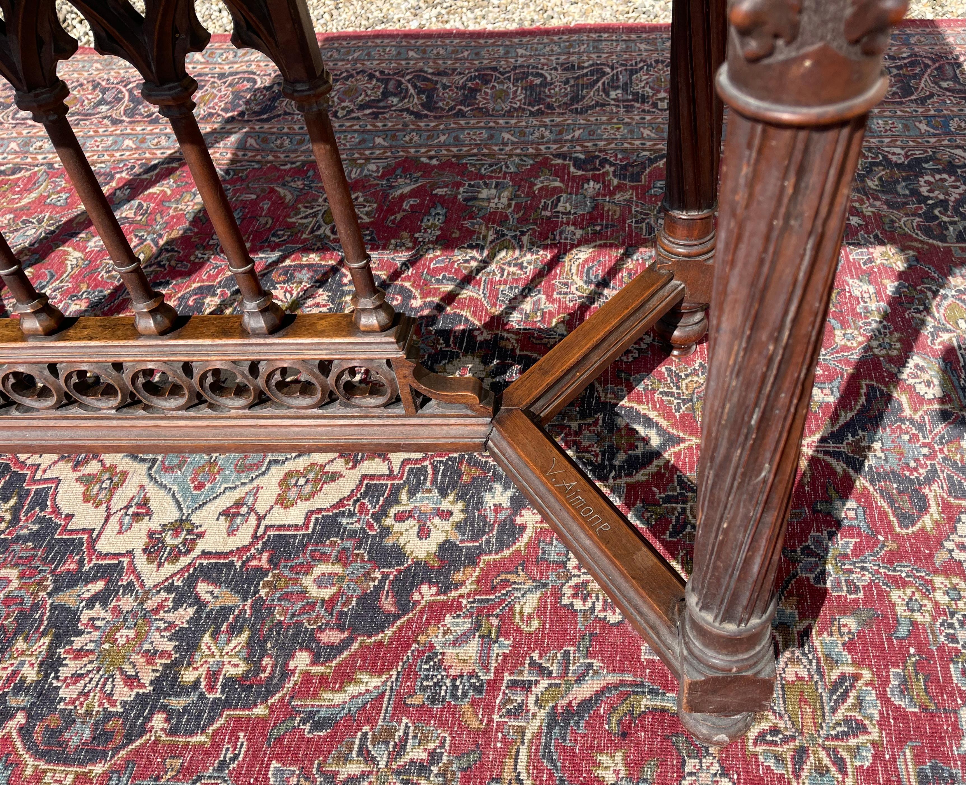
In this picture, how far from the camera is the carved column shaft at 222,221, in metres? Tell me briefly.
About 1.15 m from the camera.
is the surface at 56,667 further away than 2 m from cam
Write 1 for yes and 0 for no.
0
What's the range from the camera to the surface at 358,405, in metres? Tell me briefly.
1.25 m from the camera.
Estimate the distance from the camera to the surface at 262,547. (Unit: metres) Tell me briefly.
Looks like 1.27 m.
